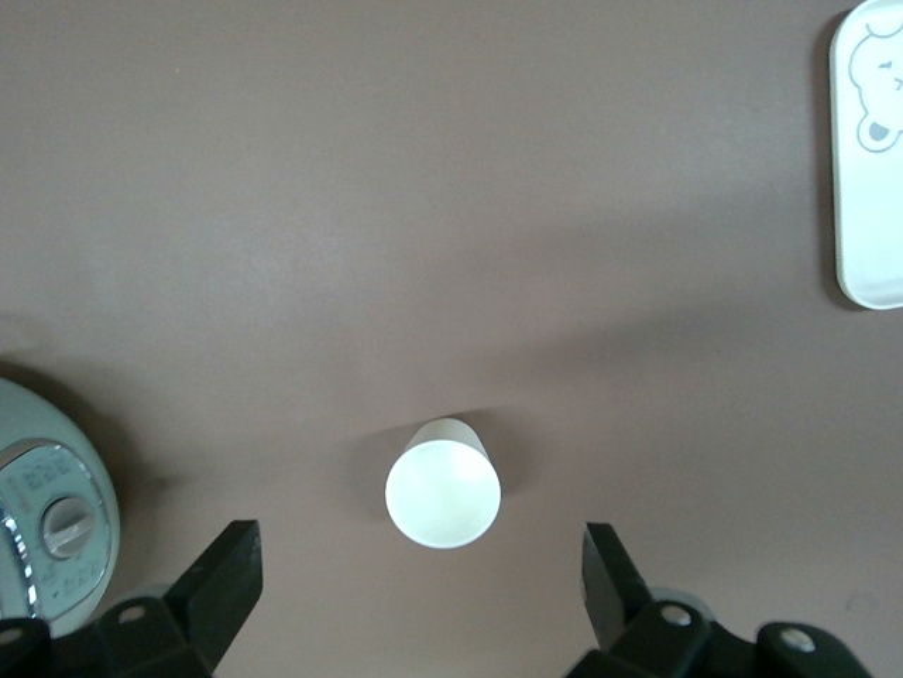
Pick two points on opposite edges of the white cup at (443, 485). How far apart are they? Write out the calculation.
Physical span ≈ 7.5 cm
Endpoints: (390, 512), (490, 462)
Span in the image = √((490 - 390)² + (512 - 462)²) = 112 px
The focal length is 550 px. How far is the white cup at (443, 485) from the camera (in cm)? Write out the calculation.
Depth = focal length · physical span / span in the image = 550 · 7.5 / 112 = 36.8 cm
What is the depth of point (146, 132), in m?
0.405
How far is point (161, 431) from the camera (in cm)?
44.5
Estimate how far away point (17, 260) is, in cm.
42.1
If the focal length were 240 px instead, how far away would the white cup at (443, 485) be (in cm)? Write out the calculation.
Depth = focal length · physical span / span in the image = 240 · 7.5 / 112 = 16.1 cm
